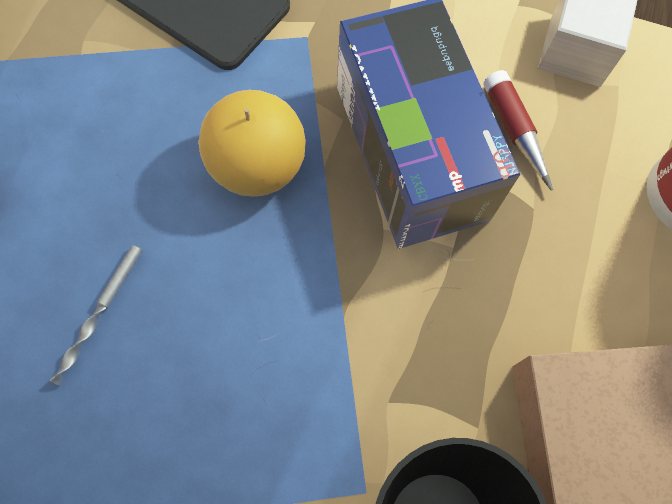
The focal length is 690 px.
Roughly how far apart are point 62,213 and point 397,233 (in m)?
0.216

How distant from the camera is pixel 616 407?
37.8 centimetres

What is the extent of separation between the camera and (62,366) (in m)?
0.411

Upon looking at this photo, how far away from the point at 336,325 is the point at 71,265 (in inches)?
6.72

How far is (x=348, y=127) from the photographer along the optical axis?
475mm

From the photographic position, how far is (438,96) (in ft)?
1.315

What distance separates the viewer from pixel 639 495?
1.192 ft

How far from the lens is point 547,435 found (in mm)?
373

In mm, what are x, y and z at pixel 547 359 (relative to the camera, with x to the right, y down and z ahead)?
(120, 61, 386)

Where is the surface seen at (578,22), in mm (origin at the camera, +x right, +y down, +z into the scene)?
(161, -153, 453)

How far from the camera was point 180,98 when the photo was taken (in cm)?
47.9

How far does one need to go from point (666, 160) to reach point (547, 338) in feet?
0.464

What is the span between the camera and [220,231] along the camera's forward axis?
448 mm

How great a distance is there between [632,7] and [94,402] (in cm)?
42.9
